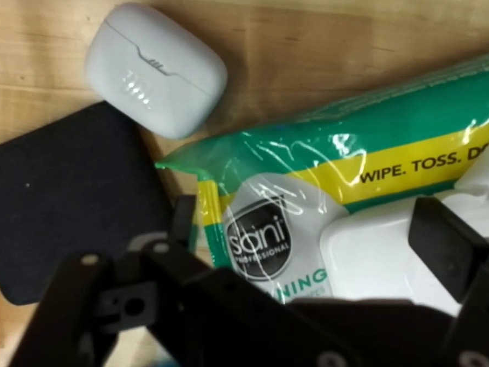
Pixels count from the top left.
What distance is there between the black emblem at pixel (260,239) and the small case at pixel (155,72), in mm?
Just about 85 mm.
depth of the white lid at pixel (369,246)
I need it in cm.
It's roughly 15.6 cm from the lens.
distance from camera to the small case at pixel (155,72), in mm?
That's 177 mm.
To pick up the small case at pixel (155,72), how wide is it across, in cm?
Maybe 6.1 cm.
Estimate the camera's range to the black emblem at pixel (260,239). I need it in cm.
About 16.1 cm.
